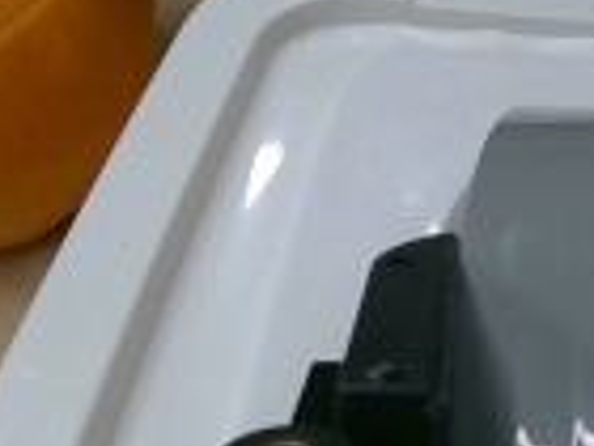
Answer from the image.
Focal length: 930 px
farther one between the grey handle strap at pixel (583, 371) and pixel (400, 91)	Pixel (400, 91)
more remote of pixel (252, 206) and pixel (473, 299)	Pixel (252, 206)
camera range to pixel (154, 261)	154 millimeters
